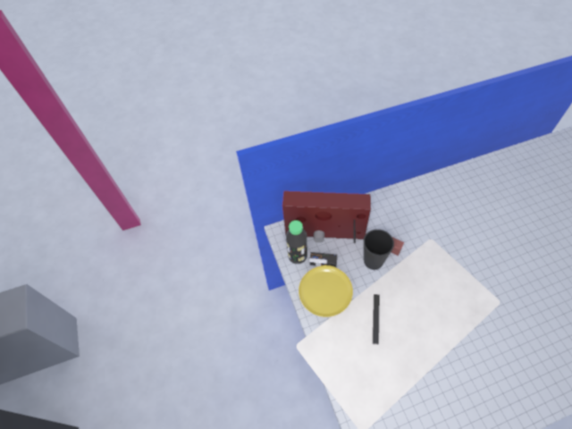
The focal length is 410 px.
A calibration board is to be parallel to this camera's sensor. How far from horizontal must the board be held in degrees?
33 degrees

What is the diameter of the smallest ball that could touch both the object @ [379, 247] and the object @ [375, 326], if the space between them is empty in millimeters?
67 millimeters

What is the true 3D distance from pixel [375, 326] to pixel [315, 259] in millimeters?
218 millimeters

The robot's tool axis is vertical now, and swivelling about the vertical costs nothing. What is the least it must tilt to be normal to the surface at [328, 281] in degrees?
0 degrees

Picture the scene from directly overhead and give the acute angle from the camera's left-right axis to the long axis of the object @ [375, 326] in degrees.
82 degrees

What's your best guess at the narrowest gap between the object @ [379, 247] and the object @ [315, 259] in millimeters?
65 millimeters

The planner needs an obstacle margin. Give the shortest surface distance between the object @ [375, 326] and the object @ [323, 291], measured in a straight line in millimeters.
51 millimeters

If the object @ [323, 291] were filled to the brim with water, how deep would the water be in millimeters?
11 millimeters

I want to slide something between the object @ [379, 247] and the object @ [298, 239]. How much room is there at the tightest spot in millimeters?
135 millimeters

